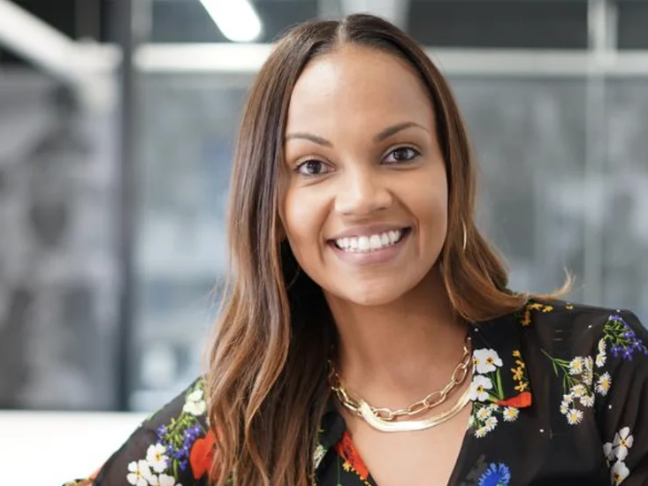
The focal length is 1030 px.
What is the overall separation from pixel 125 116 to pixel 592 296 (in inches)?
76.6

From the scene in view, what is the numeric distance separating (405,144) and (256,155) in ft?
0.64

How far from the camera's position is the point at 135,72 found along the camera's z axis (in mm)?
4181

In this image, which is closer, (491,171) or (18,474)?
(18,474)

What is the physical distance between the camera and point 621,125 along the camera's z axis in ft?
12.4

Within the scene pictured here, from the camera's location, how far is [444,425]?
1.35m

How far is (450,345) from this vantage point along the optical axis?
142cm

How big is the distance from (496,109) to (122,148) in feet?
4.89

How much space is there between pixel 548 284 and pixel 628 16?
3.31 ft

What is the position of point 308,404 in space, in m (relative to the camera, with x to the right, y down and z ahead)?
(-0.02, 0.22, 1.44)

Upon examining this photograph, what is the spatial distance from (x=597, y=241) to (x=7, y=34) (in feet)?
8.19

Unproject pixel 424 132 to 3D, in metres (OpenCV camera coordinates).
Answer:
(0.13, -0.14, 1.30)

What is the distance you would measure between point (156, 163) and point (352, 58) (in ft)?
9.65

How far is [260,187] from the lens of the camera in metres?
1.35

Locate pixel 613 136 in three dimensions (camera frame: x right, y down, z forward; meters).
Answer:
(1.04, -0.38, 3.79)

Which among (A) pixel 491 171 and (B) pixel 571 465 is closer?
(B) pixel 571 465

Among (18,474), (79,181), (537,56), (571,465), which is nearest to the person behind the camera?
(571,465)

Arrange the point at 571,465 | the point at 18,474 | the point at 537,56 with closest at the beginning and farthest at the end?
1. the point at 571,465
2. the point at 18,474
3. the point at 537,56

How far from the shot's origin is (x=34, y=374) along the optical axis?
5089 millimetres

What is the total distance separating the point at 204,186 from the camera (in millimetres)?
4122

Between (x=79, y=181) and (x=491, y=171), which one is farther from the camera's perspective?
(x=79, y=181)

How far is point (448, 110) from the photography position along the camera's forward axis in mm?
1345

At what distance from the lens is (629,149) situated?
148 inches
